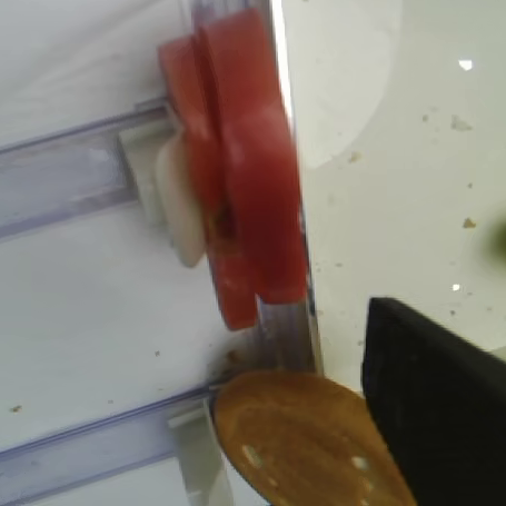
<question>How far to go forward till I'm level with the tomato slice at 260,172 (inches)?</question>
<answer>Around 0.9in to go.</answer>
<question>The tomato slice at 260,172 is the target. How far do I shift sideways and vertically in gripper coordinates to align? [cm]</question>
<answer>Go 2.0cm right and 3.1cm up.</answer>
